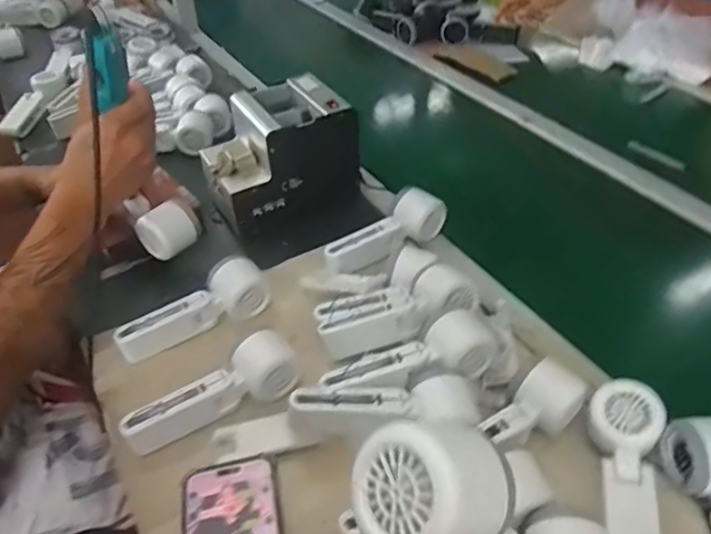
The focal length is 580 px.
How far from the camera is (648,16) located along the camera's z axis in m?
1.22

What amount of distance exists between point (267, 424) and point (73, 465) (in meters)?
0.33

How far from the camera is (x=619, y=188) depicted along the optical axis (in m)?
2.12

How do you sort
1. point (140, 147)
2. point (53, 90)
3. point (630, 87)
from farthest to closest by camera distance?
1. point (630, 87)
2. point (53, 90)
3. point (140, 147)

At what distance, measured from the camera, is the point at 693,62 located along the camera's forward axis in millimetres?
1074

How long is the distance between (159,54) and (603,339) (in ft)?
6.29

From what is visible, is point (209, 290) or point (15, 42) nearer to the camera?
point (209, 290)

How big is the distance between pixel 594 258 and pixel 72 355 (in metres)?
1.98

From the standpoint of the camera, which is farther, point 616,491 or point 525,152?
point 525,152

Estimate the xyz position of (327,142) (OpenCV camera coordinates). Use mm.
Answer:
(-35, -158, 735)

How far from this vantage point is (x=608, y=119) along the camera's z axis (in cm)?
119.3

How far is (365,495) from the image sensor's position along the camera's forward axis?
0.26 meters

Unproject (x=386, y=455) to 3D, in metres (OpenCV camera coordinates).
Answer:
(0.014, 0.082, 0.253)

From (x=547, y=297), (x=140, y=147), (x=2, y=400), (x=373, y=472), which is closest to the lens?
(x=373, y=472)

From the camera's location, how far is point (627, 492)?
1.499 ft

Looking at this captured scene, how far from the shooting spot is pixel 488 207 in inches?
88.25

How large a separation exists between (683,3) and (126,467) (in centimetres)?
130.7

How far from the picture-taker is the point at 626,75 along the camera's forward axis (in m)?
1.11

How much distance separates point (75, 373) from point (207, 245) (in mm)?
314

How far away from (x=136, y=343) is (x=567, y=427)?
0.44 meters

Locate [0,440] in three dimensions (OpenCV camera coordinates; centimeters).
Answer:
(-42.0, 20.5, 68.3)

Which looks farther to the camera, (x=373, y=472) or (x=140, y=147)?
(x=140, y=147)

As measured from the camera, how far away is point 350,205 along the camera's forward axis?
0.78 meters
